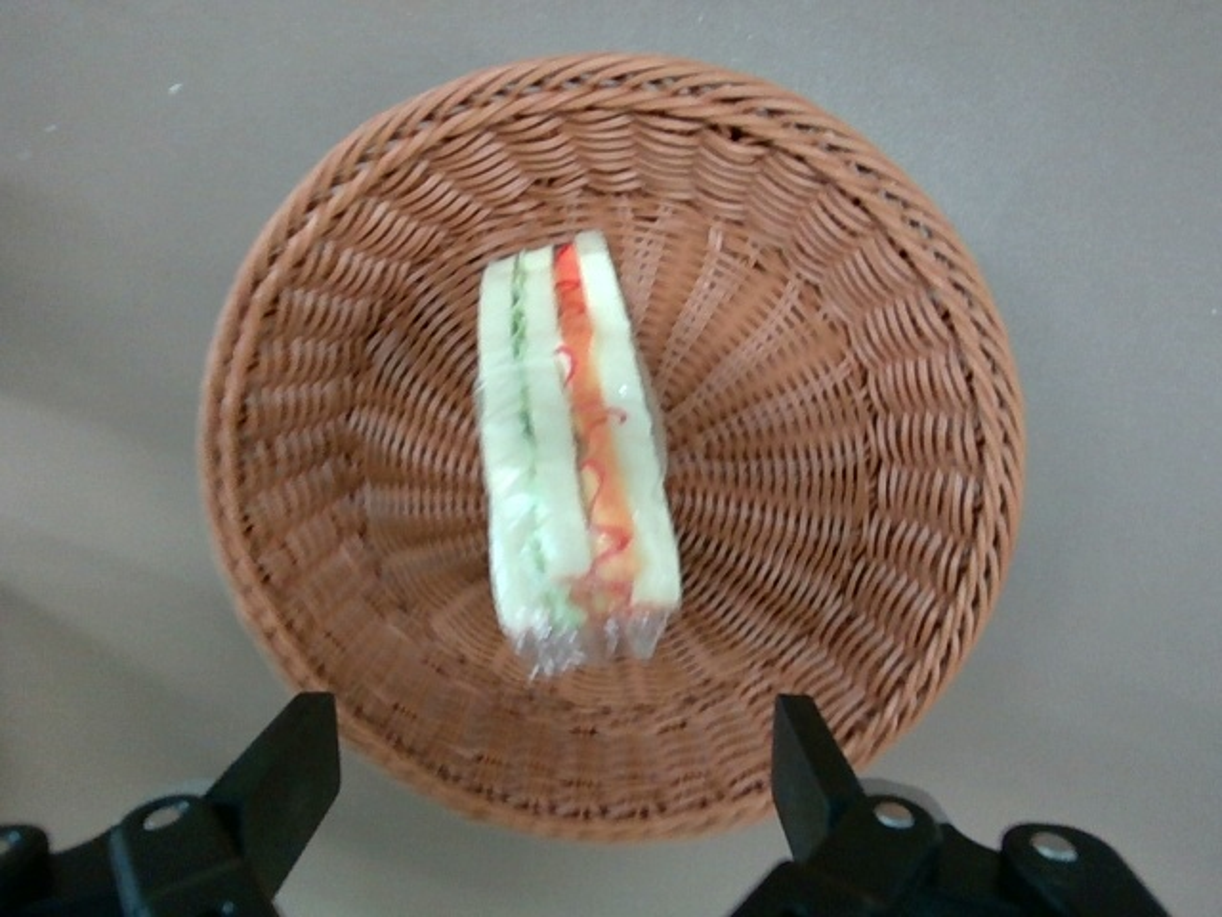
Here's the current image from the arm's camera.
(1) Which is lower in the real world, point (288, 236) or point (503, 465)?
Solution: It's point (288, 236).
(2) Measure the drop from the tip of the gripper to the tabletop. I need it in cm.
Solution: The drop is 16.3 centimetres.
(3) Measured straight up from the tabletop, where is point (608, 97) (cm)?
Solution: Its height is 5.6 centimetres.
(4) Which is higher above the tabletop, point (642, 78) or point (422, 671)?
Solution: It's point (642, 78).
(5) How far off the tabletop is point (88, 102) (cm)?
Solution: Its height is 0.0 centimetres.
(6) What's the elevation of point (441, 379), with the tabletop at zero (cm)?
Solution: It's 1.7 centimetres up.
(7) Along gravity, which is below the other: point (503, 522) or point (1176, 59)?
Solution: It's point (1176, 59).
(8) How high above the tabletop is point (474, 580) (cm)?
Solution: It's 1.7 centimetres up.
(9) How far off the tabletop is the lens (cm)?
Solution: The camera is at 30.5 centimetres.
